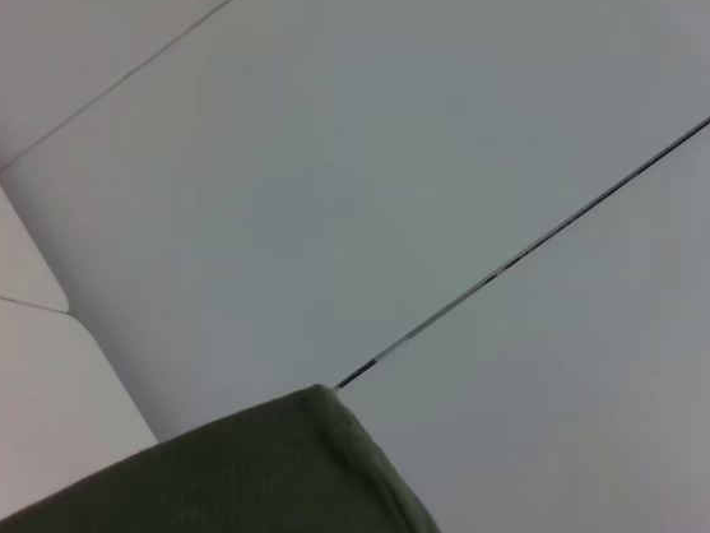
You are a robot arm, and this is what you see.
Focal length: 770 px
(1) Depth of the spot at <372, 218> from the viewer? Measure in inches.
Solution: Approximately 30.0in.
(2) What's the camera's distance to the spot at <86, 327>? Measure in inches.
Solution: Approximately 30.4in.
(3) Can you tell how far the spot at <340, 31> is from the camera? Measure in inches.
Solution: Approximately 31.2in.
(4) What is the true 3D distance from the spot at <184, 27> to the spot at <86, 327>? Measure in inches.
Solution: Approximately 12.9in.
